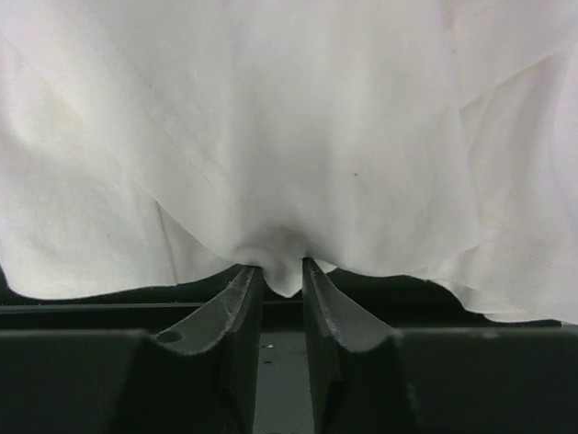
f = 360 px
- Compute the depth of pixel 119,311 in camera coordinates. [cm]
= 15.4
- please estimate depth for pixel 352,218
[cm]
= 13.4
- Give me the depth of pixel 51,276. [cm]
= 12.7
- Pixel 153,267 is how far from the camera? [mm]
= 134
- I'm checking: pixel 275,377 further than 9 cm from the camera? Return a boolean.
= True
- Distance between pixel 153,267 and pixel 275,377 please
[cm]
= 7.8
